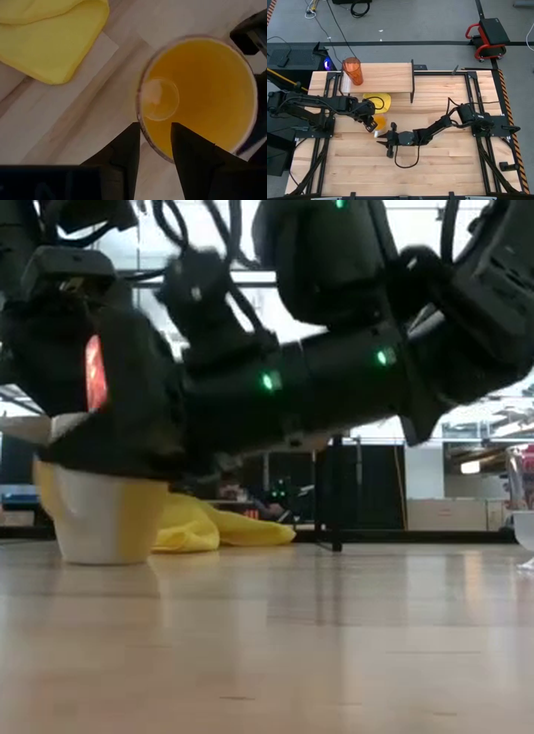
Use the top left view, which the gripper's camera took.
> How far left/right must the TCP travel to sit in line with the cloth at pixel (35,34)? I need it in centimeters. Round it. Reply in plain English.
The off-center distance of the cloth at pixel (35,34) from the gripper centerline is 11 cm to the left.
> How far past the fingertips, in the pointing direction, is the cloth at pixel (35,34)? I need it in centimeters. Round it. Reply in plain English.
The forward offset of the cloth at pixel (35,34) from the gripper's fingertips along the tool axis is 9 cm.
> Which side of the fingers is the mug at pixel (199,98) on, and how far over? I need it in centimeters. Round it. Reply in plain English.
In the left-right direction, the mug at pixel (199,98) is displaced from the claw by 4 cm to the right.
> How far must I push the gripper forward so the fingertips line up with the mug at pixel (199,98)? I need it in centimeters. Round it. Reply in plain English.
The approach-axis offset between the TCP and the mug at pixel (199,98) is 5 cm.
